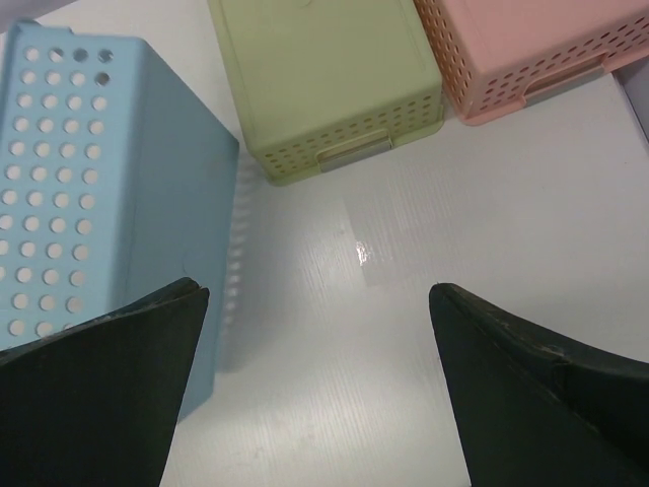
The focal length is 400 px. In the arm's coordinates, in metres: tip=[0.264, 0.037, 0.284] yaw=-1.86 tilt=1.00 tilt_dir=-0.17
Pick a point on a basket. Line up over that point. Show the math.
Basket: at (337, 86)
Spot straight below the gripper: (367, 290)
Gap right in the picture ~ -0.022 m
Gap up in the picture ~ 0.186 m
Picture right, in the arm's axes = (cos(yaw), sin(yaw)) = (cos(-1.86), sin(-1.86)) = (-0.285, -0.958)
Picture up, in the arm's axes = (-sin(yaw), cos(yaw)) = (0.958, -0.285)
Move = gap right * picture right + gap up * picture up = -0.022 * (-0.285, -0.958) + 0.186 * (0.958, -0.285) = (0.184, -0.032) m
Target = tip + move = (0.264, 0.037) + (0.184, -0.032) = (0.448, 0.005) m
Distance to move = sqrt(0.184**2 + (-0.032)**2) = 0.187 m
Lined up already (within 0.02 m)? 0.187 >= 0.02, so no
